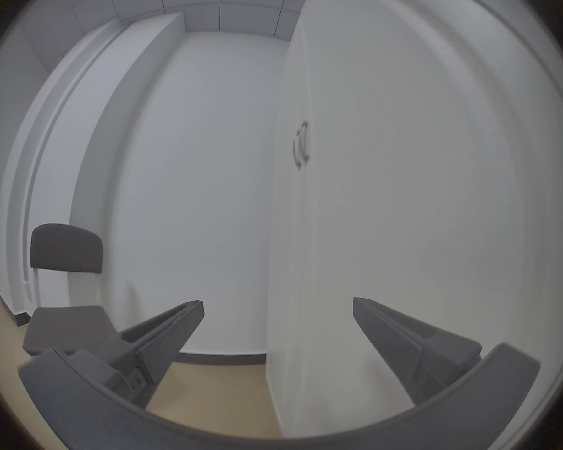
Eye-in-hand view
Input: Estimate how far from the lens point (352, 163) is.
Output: 20.9 cm
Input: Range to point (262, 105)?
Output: 100.0 cm
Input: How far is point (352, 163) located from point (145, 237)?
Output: 105.0 cm
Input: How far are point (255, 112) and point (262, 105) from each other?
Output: 9.3 cm
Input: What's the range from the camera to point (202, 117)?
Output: 89.0 cm
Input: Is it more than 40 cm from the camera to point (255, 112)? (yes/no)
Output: yes
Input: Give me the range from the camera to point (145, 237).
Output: 76.0 cm
